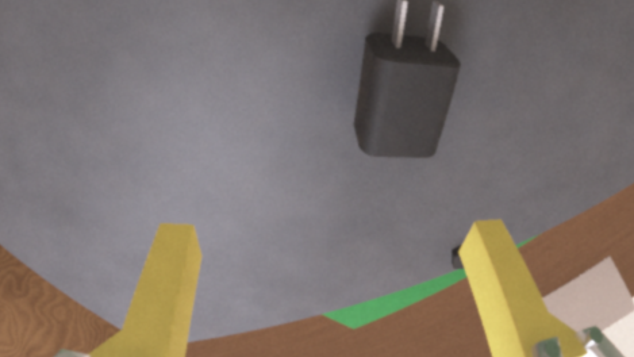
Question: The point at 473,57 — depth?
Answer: 136 mm.

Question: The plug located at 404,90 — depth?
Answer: 116 mm.

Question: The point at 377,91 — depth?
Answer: 117 mm.

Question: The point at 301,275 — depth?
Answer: 228 mm.

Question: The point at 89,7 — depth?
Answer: 110 mm.

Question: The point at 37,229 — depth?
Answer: 195 mm.

